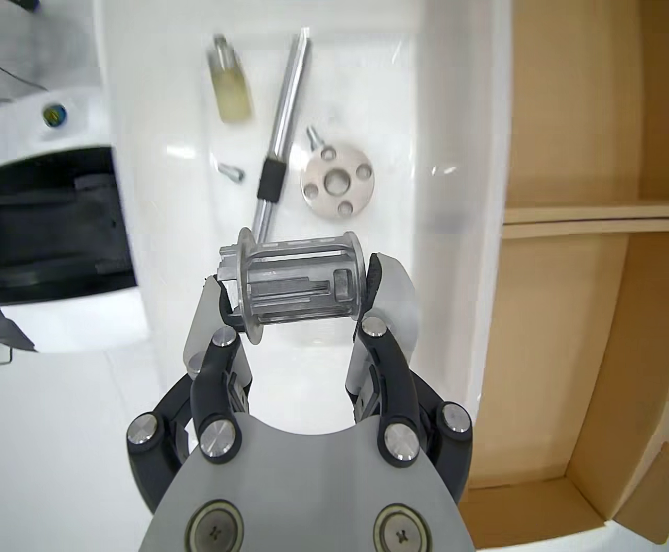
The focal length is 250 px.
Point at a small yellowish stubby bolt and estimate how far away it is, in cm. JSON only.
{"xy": [229, 89], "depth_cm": 18.2}
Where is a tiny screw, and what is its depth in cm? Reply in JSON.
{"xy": [231, 171], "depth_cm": 20.9}
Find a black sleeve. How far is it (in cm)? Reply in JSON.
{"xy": [273, 180], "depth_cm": 20.0}
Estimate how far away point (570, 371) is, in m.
0.25
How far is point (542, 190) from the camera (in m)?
0.20
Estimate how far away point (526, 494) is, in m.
0.27
